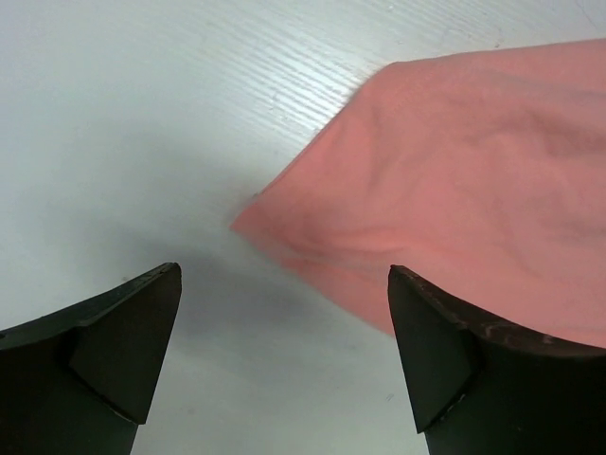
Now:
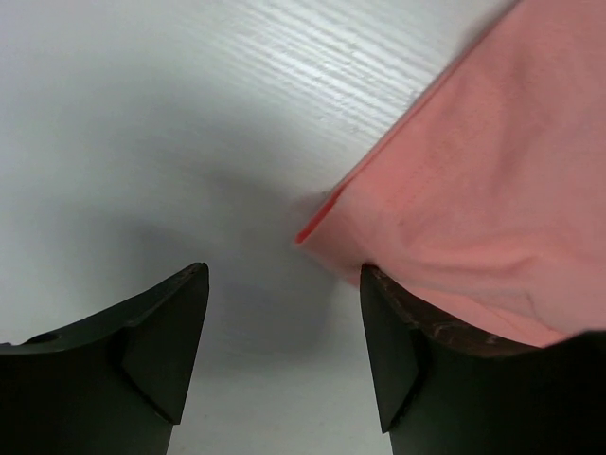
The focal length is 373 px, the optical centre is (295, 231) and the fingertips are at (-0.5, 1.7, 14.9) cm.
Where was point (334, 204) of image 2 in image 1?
[261, 202]
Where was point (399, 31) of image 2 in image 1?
[304, 90]
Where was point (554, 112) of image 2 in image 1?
[400, 145]
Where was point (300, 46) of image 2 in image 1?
[239, 97]
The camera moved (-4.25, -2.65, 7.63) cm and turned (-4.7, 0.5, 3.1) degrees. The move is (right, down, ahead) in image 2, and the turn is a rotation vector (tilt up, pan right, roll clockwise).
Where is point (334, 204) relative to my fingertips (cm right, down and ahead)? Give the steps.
Match in image 1: (261, 202)
Lens distortion: small
Without the rotation = (261, 202) rotated by (4.7, -0.5, -3.1) degrees = (255, 173)
Parallax in x = 255 - 334 = -79 px
Pixels from centre = 255 - 295 = -40 px
Depth = (focal length * move right - pixels from centre * move ahead) / parallax = (373 * (-4.25) - (-40) * 7.63) / (-79) = (-1585.25 - (-305.2)) / (-79) = -1280.05 / (-79) = 16.2 cm
Right of the camera = (x - centre x) * depth / focal length = (334 - 295) * 16.2 / 373 = 1.7 cm
Down from the camera = (y - centre y) * depth / focal length = (204 - 231) * 16.2 / 373 = -1.2 cm
Offset = (right, down, depth) - fingertips = (1.7, -1.2, 16.2) - (-0.5, 1.7, 14.9) = (2.2, -2.9, 1.3) cm
Between the fingers? no
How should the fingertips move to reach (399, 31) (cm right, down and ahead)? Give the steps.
Match in image 1: (304, 90)
Lens distortion: small
Without the rotation = (304, 90) rotated by (4.7, -0.5, -3.1) degrees = (292, 54)
Parallax in x = 292 - 399 = -107 px
Pixels from centre = 292 - 295 = -3 px
Depth = (focal length * move right - pixels from centre * move ahead) / parallax = (373 * (-4.25) - (-3) * 7.63) / (-107) = (-1585.25 - (-22.89)) / (-107) = -1562.36 / (-107) = 14.6 cm
Right of the camera = (x - centre x) * depth / focal length = (399 - 295) * 14.6 / 373 = 4.1 cm
Down from the camera = (y - centre y) * depth / focal length = (31 - 231) * 14.6 / 373 = -7.8 cm
Offset = (right, down, depth) - fingertips = (4.1, -7.8, 14.6) - (-0.5, 1.7, 14.9) = (4.6, -9.5, -0.3) cm
Between the fingers? no
